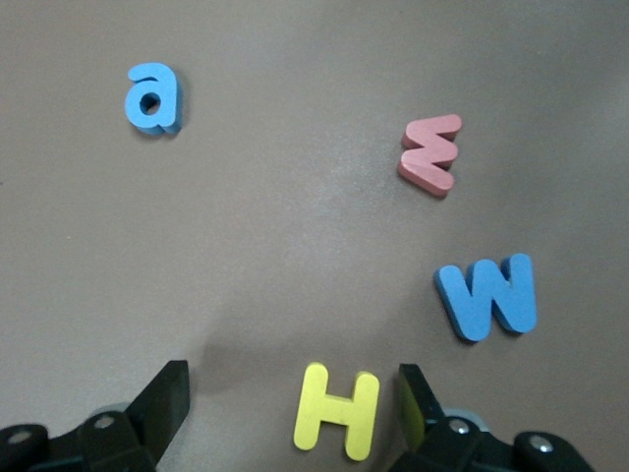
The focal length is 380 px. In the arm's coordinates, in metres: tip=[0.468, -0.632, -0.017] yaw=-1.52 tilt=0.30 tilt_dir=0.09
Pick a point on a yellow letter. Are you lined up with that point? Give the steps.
Yellow letter: pixel (355, 412)
Where the gripper would land: (293, 384)
Error right in the picture: about 0.026 m
Error up in the picture: about -0.008 m
Picture right, in the arm's axes = (cos(yaw), sin(yaw)) = (cos(-1.52), sin(-1.52)) = (0.051, -0.999)
Picture up, in the arm's axes = (-sin(yaw), cos(yaw)) = (0.999, 0.051)
Move = error right * picture right + error up * picture up = 0.026 * (0.051, -0.999) + (-0.008) * (0.999, 0.051) = (-0.007, -0.026) m
Goal = tip + move = (0.468, -0.632) + (-0.007, -0.026) = (0.461, -0.658) m
Length of the move = sqrt((-0.007)^2 + (-0.026)^2) = 0.027 m
Lined up (within 0.02 m)? 0.027 >= 0.02, so no
